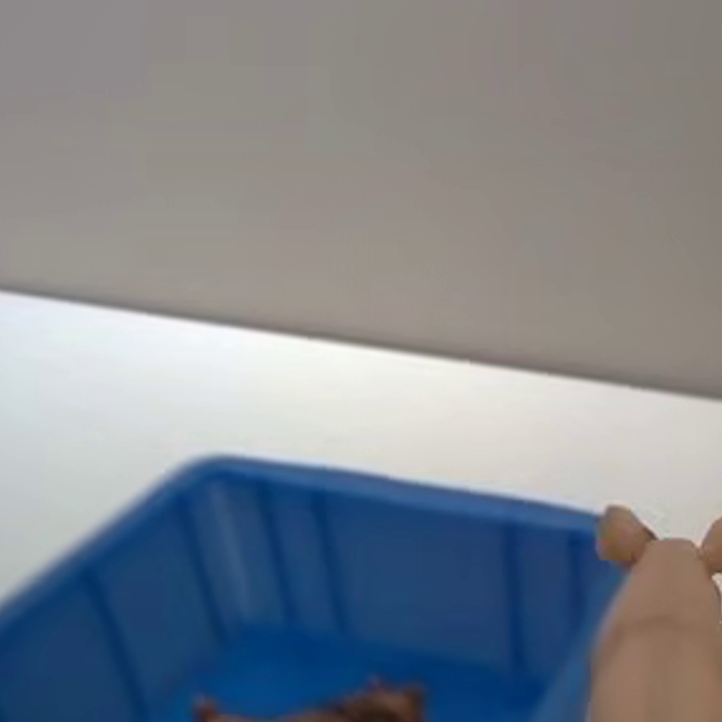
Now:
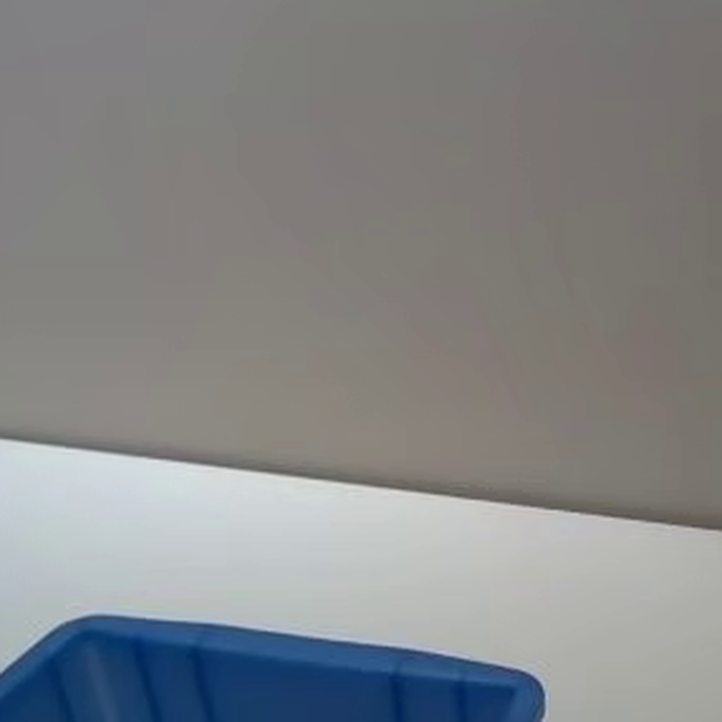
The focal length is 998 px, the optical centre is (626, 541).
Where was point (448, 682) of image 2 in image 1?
[561, 532]
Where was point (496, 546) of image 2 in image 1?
[602, 424]
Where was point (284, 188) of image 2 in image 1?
[401, 51]
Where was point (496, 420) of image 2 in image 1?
[606, 298]
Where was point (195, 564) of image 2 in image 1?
[309, 430]
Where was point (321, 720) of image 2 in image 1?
[435, 568]
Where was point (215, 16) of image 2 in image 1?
out of view
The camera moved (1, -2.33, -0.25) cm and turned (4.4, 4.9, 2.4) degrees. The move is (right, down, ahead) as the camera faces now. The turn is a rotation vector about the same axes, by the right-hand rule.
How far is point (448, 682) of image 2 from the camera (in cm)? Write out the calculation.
In image 1: (561, 532)
Lens distortion: small
Corrected for the turn = (561, 532) rotated by (-4.4, -4.9, -2.4) degrees = (476, 614)
Parallax in y = 614 - 682 = -68 px
Pixels from centre = 614 - 541 = 73 px
Depth = (focal length * move down - pixels from centre * move ahead) / parallax = (998 * (-2.33) - 73 * (-0.25)) / (-68) = (-2325.34 - (-18.25)) / (-68) = -2307.09 / (-68) = 33.9 cm
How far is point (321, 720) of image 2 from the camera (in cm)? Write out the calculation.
In image 1: (435, 568)
Lens distortion: small
Corrected for the turn = (435, 568) rotated by (-4.4, -4.9, -2.4) degrees = (346, 656)
Parallax in y = 656 - 720 = -64 px
Pixels from centre = 656 - 541 = 115 px
Depth = (focal length * move down - pixels from centre * move ahead) / parallax = (998 * (-2.33) - 115 * (-0.25)) / (-64) = (-2325.34 - (-28.75)) / (-64) = -2296.59 / (-64) = 35.9 cm
